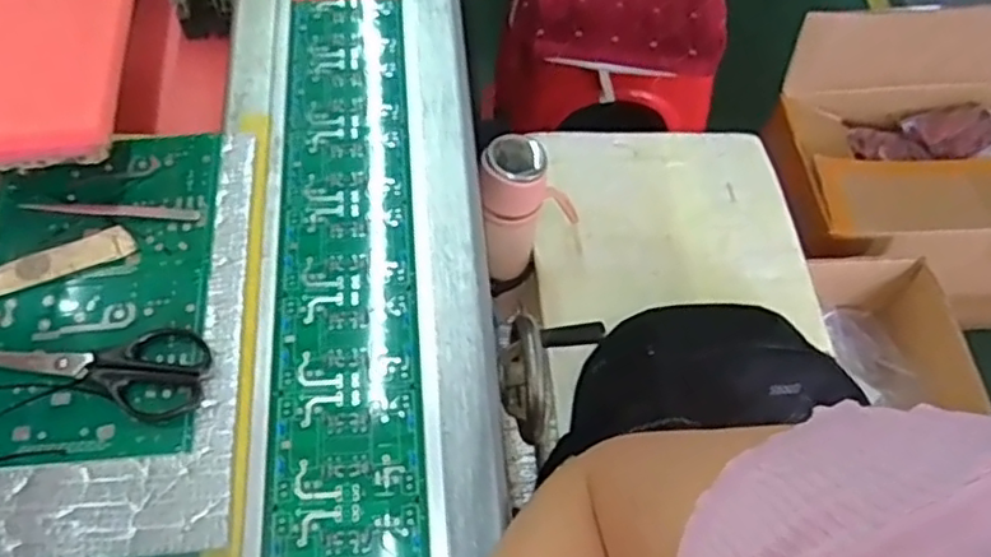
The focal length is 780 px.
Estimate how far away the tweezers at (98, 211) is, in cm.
54.0
